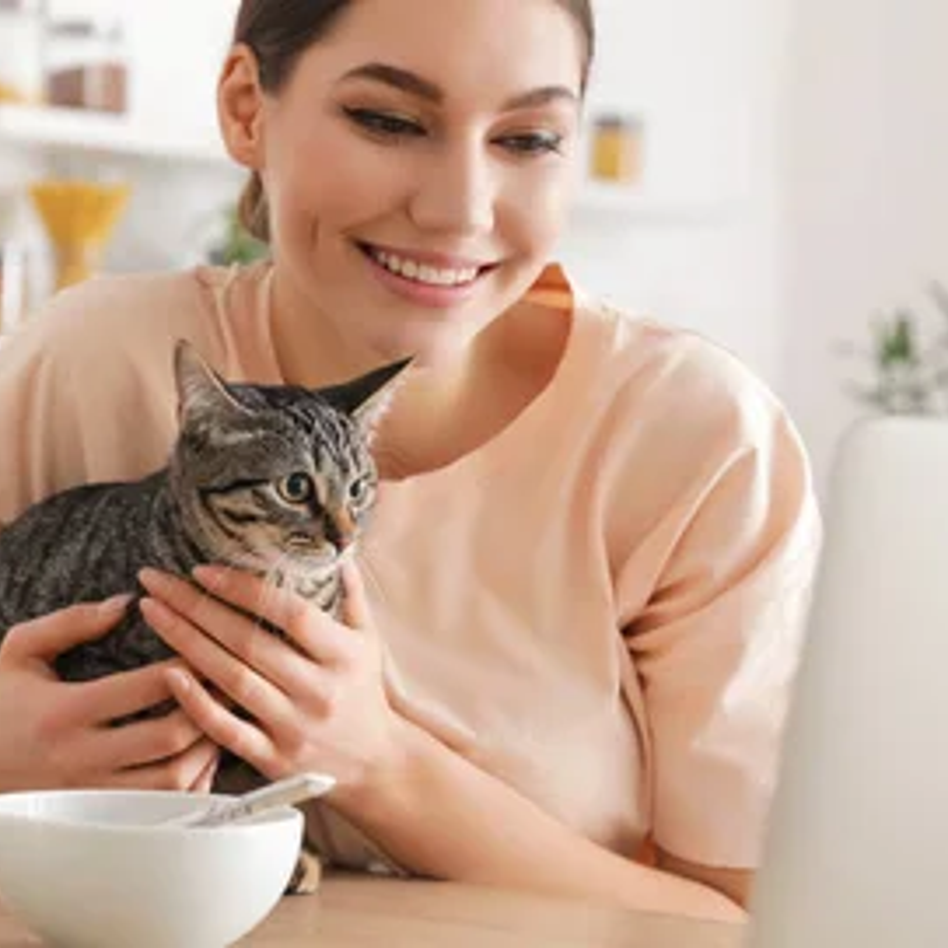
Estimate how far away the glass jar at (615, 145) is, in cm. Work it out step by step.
Opposite edges: (615, 114), (615, 184)
True span across the line of sight ≈ 12.1 cm
Span in pixels = 184 − 114 = 70 px
Focal length ≈ 2580 px
Distance = focal length × true span / span in pixels = 2580 × 12.1 / 70 = 446.0 cm
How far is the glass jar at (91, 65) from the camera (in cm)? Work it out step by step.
Opposite edges: (85, 16), (85, 111)
True span across the line of sight ≈ 13.0 cm
Span in pixels = 111 − 16 = 95 px
Distance = focal length × true span / span in pixels = 2580 × 13.0 / 95 = 353.1 cm
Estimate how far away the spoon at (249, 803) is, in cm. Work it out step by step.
Opposite edges: (173, 827), (330, 775)
True span across the line of sight ≈ 7.3 cm
Span in pixels = √((330 − 173)² + (827 − 775)²) = 165 px
Distance = focal length × true span / span in pixels = 2580 × 7.3 / 165 = 114.1 cm
